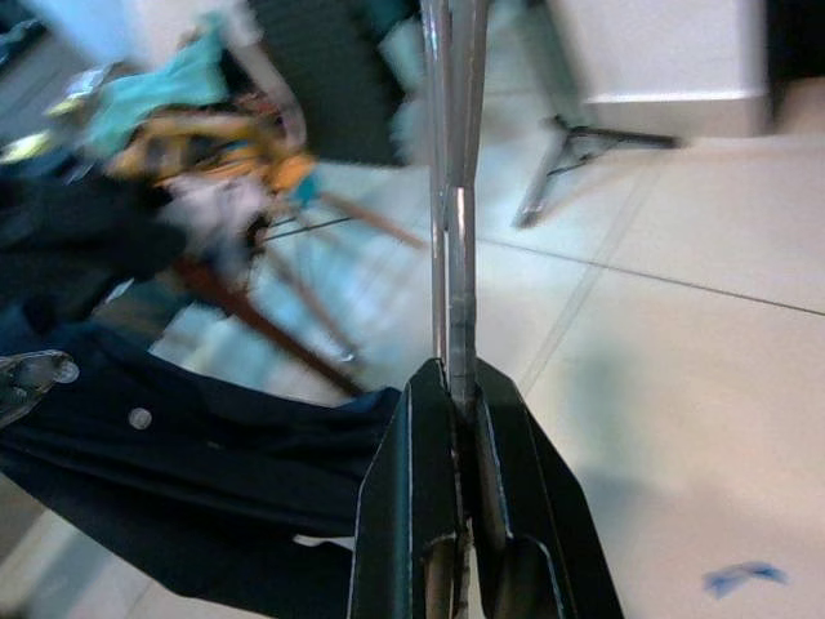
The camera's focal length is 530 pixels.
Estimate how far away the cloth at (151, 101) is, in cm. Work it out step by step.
Real size ≈ 29.2 cm
Opposite edges: (88, 144), (221, 55)
Size in pixels = √((221 − 88)² + (144 − 55)²) = 160 px
Distance from the camera = focal length × real size ÷ size in pixels = 530 × 29.2 ÷ 160 = 96.7 cm
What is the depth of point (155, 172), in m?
0.861
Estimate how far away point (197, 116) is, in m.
0.923
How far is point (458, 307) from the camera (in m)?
0.077
